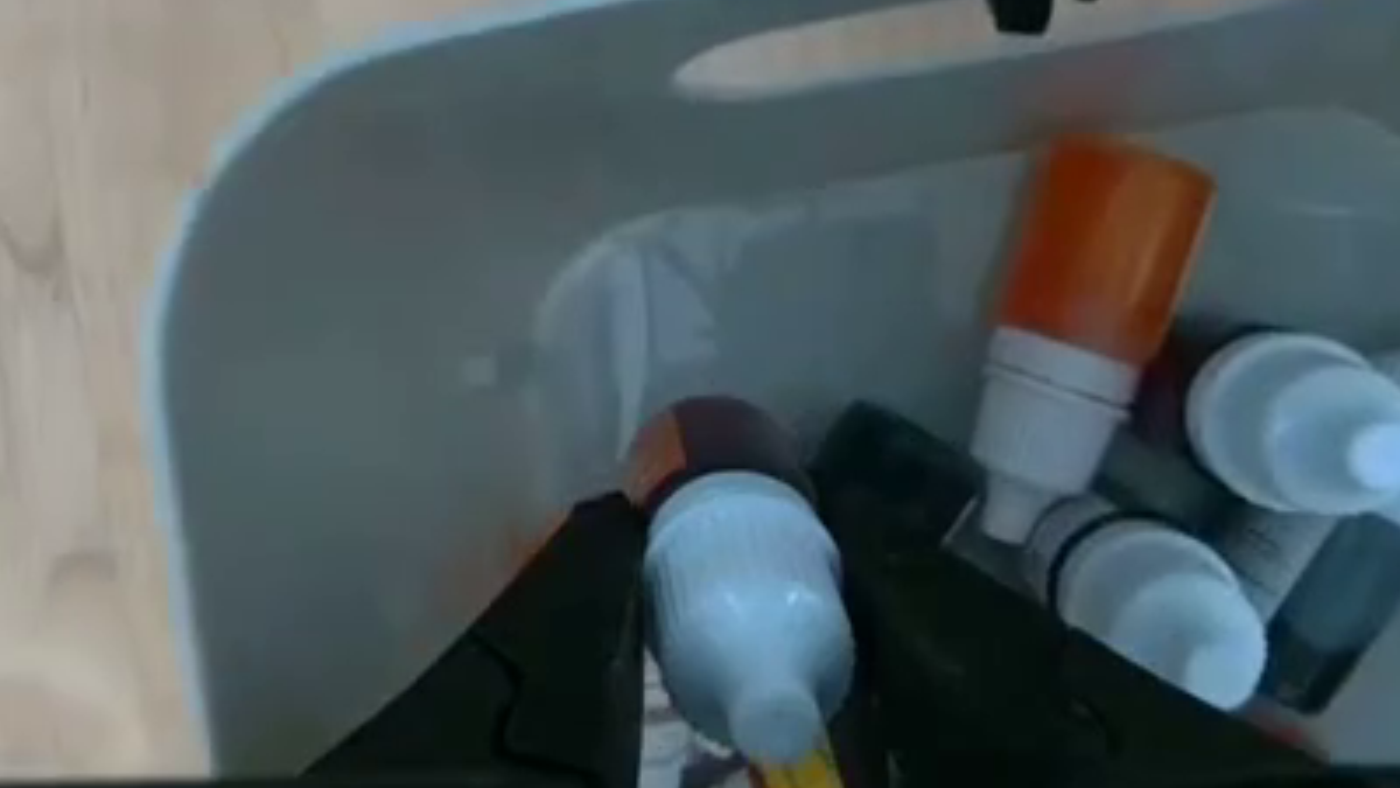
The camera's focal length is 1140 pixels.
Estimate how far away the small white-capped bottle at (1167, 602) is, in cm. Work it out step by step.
Actual span ≈ 2.5 cm
Edges: (1036, 528), (1264, 658)
Span in the image = √((1264 − 1036)² + (658 − 528)²) = 262 px
Distance = focal length × actual span ÷ span in the image = 1140 × 2.5 ÷ 262 = 10.9 cm
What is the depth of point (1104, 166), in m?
0.123
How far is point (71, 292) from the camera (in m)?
0.170
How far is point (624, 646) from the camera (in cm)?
7.5
